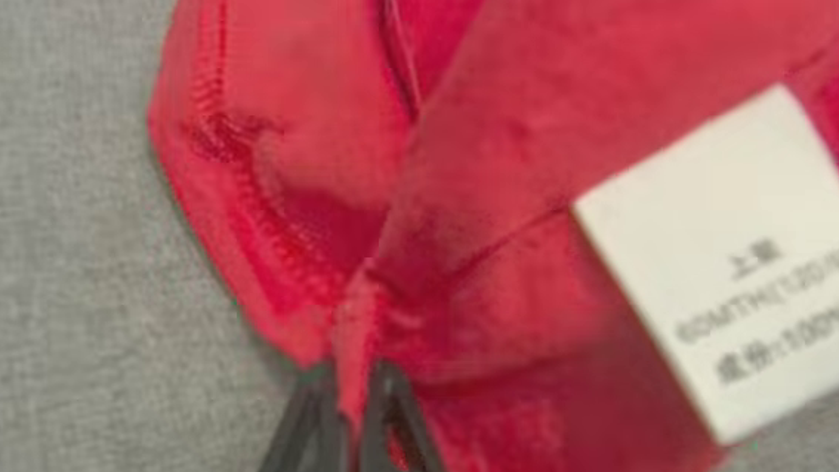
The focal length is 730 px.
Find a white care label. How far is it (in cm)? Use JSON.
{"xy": [752, 259], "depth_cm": 7.5}
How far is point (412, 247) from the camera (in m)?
0.096
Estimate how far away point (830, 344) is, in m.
0.073
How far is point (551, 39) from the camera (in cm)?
8.1
